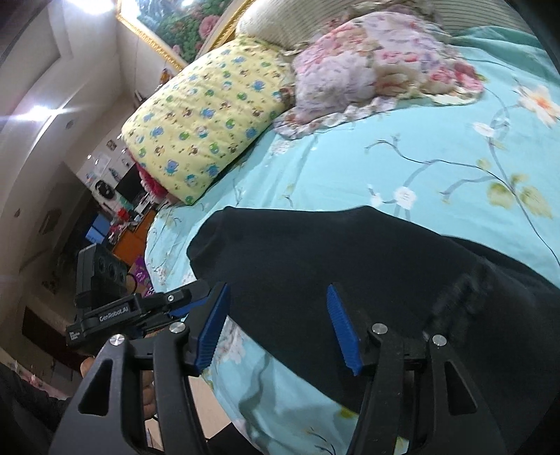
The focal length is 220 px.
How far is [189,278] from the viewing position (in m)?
0.392

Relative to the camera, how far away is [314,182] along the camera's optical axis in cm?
31.8

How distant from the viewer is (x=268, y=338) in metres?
0.196

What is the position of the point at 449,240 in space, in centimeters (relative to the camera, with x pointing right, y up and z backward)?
(13.5, -0.8, -13.1)

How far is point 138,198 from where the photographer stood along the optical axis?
2.311m

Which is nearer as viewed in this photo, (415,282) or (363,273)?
(415,282)

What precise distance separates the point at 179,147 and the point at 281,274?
1.355 ft

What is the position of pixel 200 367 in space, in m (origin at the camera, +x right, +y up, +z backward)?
(-0.028, -0.049, -0.062)

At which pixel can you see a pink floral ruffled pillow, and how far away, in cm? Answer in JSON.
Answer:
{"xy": [378, 60], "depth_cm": 26.0}

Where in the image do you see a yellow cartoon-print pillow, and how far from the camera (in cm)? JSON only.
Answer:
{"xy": [210, 123], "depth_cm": 46.5}

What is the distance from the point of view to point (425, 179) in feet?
0.627

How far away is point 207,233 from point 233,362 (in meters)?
0.206

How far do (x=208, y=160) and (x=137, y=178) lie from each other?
246.4 centimetres

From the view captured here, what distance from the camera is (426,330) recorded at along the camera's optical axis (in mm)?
112

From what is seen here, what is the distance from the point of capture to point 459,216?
14.5cm

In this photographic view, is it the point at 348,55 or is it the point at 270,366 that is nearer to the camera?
the point at 270,366

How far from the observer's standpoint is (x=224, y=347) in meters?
0.233

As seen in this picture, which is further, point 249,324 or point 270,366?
point 249,324

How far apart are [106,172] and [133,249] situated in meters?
1.111
